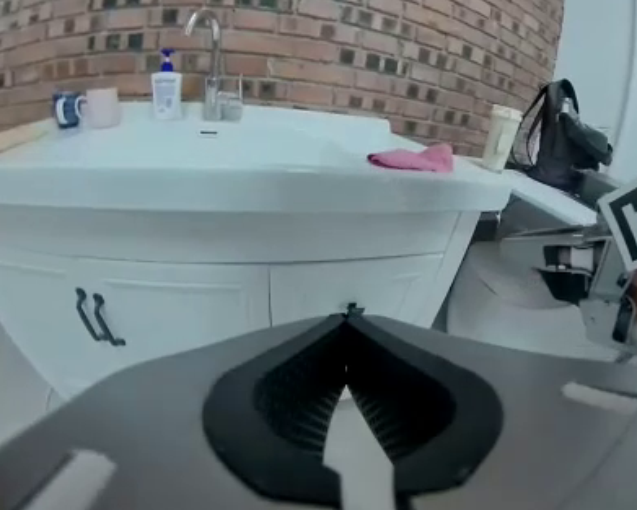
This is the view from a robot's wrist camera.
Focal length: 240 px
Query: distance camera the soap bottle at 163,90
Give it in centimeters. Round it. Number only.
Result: 47
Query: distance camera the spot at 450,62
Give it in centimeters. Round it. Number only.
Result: 60
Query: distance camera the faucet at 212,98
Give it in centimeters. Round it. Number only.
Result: 52
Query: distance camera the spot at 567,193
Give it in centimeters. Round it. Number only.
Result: 49
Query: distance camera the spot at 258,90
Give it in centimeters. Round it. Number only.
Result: 58
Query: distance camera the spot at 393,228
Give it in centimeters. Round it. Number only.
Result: 34
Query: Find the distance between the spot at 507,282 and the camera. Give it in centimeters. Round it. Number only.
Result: 69
